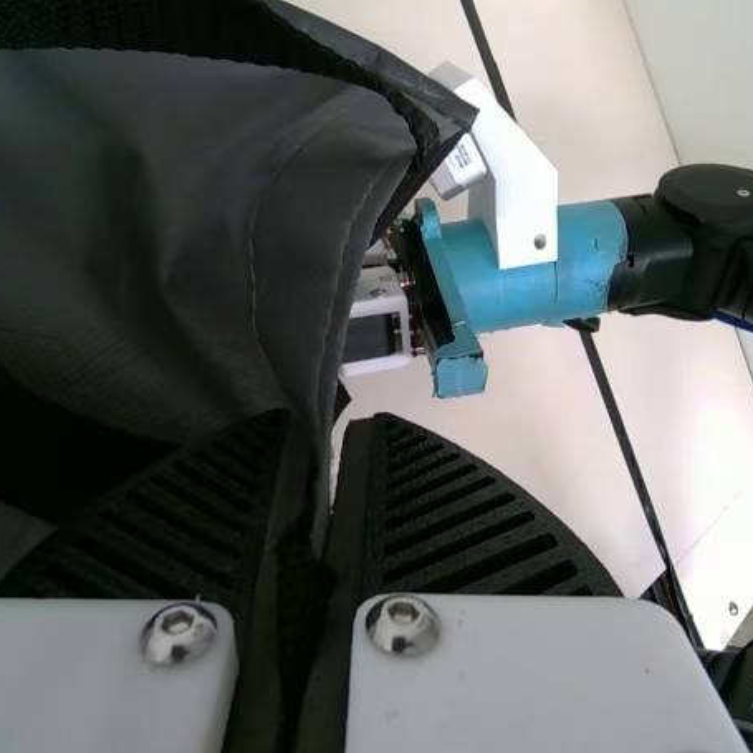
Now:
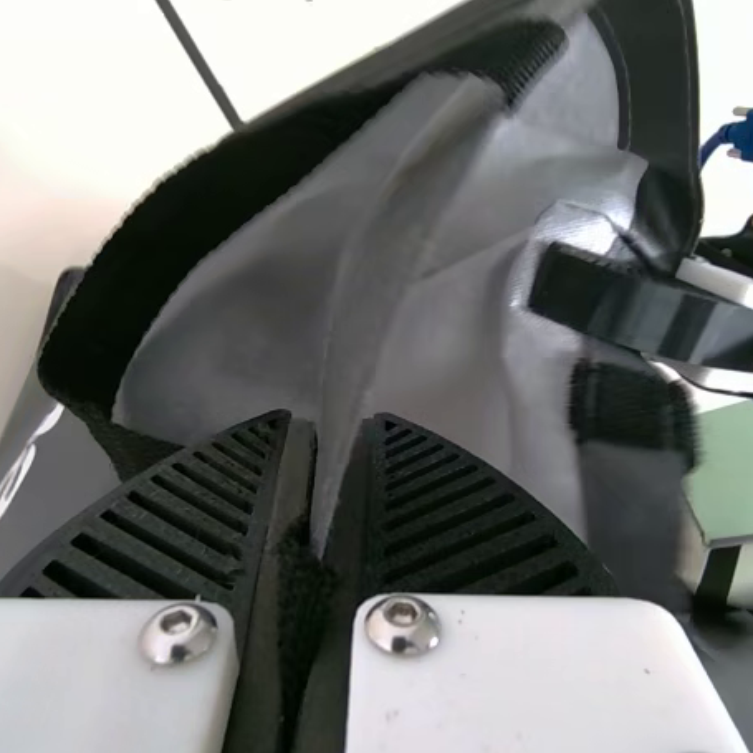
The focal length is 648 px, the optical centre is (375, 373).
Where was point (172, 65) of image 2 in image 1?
[453, 29]
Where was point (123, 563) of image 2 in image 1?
on the gripper
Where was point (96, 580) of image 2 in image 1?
on the gripper
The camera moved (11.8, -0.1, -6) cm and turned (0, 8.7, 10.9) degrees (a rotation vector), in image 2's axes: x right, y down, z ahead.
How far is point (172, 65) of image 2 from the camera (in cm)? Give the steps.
In image 1: (453, 29)
Lens distortion: small
With the camera's turn undone = (453, 29) rotated by (0, -8.7, -10.9) degrees = (288, 29)
Shift in x = 288 - 172 = 116 px
Pixels from centre = 288 - 375 = -87 px
Depth = (focal length * move right - pixels from centre * move ahead) / shift = (648 * 11.8 - (-87) * (-6)) / 116 = (7646.4 - 522) / 116 = 7124.4 / 116 = 61.4 cm
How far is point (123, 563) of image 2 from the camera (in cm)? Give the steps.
In image 1: it moves with the camera, so can't triangulate
Estimated depth ~ 8.2 cm
